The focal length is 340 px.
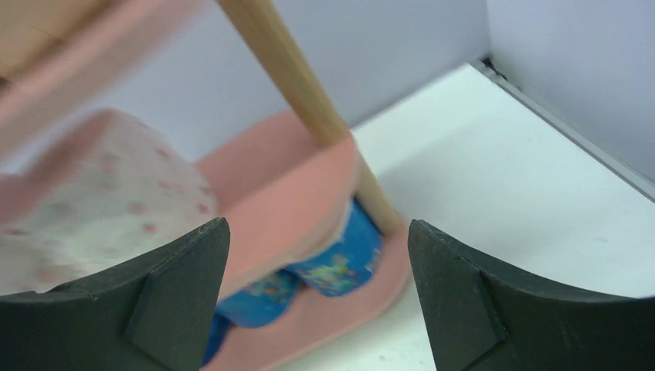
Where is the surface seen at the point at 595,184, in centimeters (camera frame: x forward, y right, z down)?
(36.0, 29.4, -0.1)

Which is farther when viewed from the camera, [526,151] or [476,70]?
[476,70]

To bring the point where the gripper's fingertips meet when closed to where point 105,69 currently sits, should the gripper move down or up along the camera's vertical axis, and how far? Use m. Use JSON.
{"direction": "up", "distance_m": 0.067}

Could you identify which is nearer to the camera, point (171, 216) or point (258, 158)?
point (171, 216)

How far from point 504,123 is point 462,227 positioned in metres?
0.17

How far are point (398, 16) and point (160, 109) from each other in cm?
38.7

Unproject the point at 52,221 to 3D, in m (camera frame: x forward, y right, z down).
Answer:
(0.212, -0.174, 0.023)

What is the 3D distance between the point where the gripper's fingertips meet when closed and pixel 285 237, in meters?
0.11

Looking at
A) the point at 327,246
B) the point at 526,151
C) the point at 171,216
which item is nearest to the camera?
the point at 171,216

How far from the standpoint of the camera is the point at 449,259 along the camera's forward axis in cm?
10.2

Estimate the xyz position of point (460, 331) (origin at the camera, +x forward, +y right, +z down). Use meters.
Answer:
(0.094, 0.038, 0.041)

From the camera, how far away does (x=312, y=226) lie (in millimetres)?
249

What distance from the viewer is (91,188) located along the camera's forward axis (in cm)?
21.8

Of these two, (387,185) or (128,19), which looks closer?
(128,19)

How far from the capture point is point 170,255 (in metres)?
0.10

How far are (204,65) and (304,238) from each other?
0.36m

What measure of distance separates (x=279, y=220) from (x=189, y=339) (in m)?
0.16

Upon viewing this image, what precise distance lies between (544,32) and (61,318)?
0.52 meters

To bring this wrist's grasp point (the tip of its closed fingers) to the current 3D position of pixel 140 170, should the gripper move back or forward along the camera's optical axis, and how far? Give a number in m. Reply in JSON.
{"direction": "forward", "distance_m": 0.095}

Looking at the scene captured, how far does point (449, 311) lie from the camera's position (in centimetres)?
10.3

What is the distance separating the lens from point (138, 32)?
0.457 feet

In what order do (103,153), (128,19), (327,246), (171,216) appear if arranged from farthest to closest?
(327,246) → (171,216) → (103,153) → (128,19)

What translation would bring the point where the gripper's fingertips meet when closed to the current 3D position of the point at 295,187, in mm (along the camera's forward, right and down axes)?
(133, -22, -16)

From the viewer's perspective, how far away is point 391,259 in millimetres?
384

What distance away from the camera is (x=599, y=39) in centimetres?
33.8

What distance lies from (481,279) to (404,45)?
51.5 centimetres

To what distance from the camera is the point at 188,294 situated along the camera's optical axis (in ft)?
0.34
